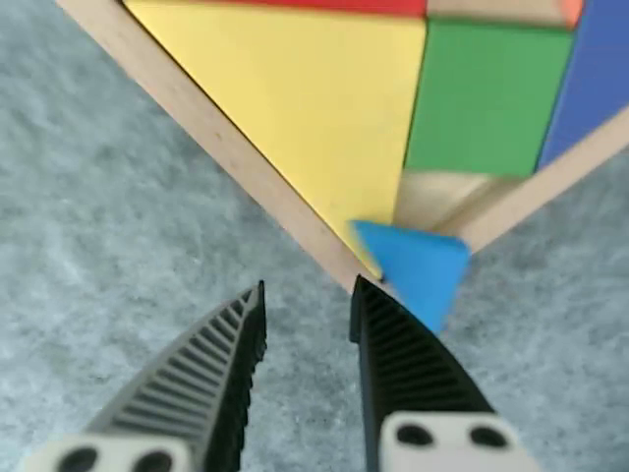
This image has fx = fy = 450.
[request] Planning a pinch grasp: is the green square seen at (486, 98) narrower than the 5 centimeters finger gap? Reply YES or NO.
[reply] YES
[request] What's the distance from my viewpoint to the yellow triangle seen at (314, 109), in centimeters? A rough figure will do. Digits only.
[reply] 10
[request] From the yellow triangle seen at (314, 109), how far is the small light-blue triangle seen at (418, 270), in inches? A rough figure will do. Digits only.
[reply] 2
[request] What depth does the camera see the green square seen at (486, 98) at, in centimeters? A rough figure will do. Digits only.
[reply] 10
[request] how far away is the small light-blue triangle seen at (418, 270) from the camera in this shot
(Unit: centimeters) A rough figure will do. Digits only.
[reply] 12
